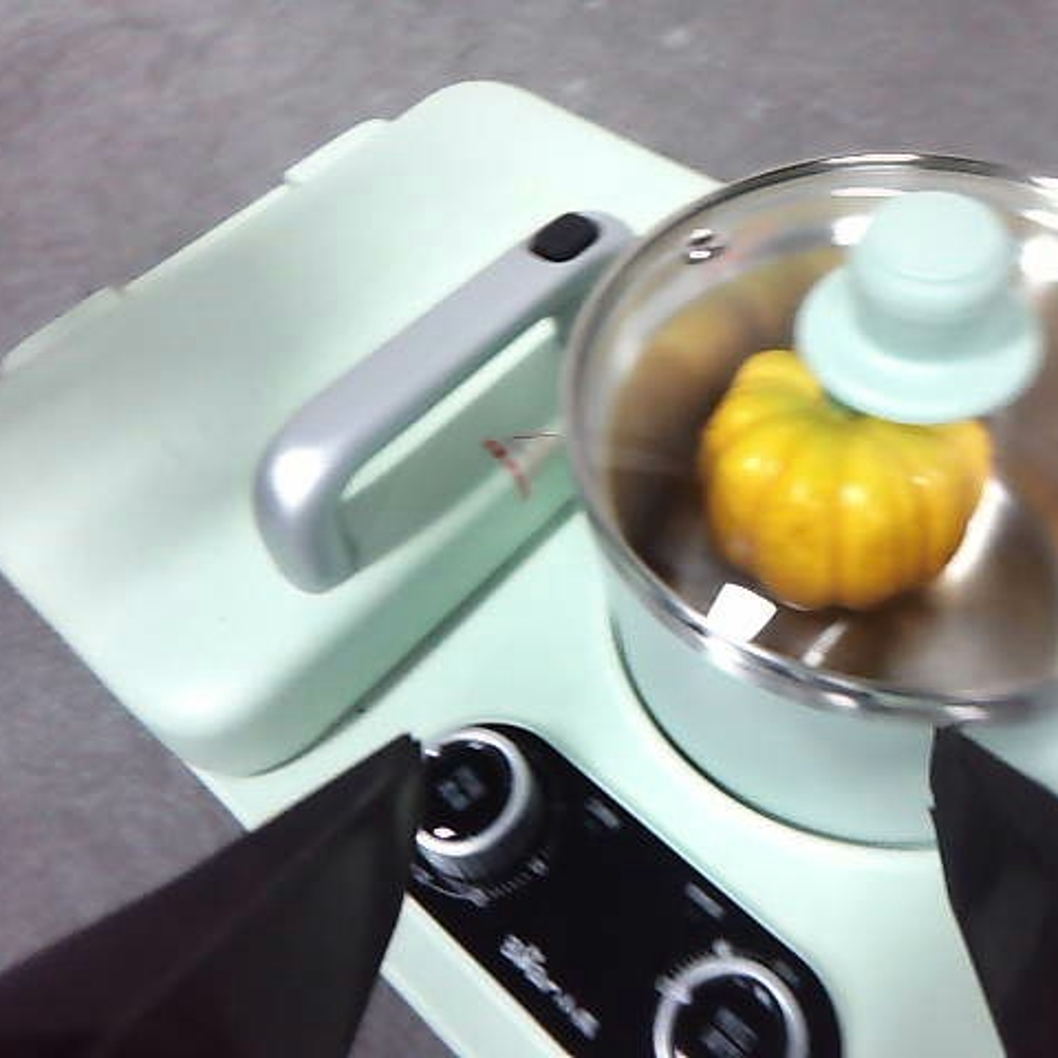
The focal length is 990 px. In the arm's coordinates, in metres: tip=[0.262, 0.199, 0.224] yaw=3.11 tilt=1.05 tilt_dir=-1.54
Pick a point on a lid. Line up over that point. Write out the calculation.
Lid: at (920, 333)
Going straight down, the gripper lands at: (731, 1012)
Offset right in the image ≈ 0.045 m
Offset up in the image ≈ 0.096 m
Image right, in the arm's axes = (cos(yaw), sin(yaw)) = (cos(3.11), sin(3.11)) = (-1.000, 0.032)
Image up, in the arm's axes = (-sin(yaw), cos(yaw)) = (-0.032, -1.000)
Move = offset right × image right + offset up × image up = 0.045 × (-1.000, 0.032) + 0.096 × (-0.032, -1.000) = (-0.048, -0.095) m
New position = tip + move = (0.262, 0.199) + (-0.048, -0.095) = (0.214, 0.104) m
Length of the move = √((-0.048)² + (-0.095)²) = 0.106 m
Lined up before moving (within 0.02 m)? 0.106 ≥ 0.02, so no
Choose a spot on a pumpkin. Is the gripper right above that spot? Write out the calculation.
Pumpkin: at (840, 505)
Going straight down, the gripper lands at: (731, 1012)
Offset right in the image ≈ 0.033 m
Offset up in the image ≈ 0.113 m
Image right, in the arm's axes = (cos(yaw), sin(yaw)) = (cos(3.11), sin(3.11)) = (-1.000, 0.032)
Image up, in the arm's axes = (-sin(yaw), cos(yaw)) = (-0.032, -1.000)
Move = offset right × image right + offset up × image up = 0.033 × (-1.000, 0.032) + 0.113 × (-0.032, -1.000) = (-0.037, -0.112) m
New position = tip + move = (0.262, 0.199) + (-0.037, -0.112) = (0.225, 0.087) m
Length of the move = √((-0.037)² + (-0.112)²) = 0.118 m
Lined up (within 0.02 m)? 0.118 ≥ 0.02, so no
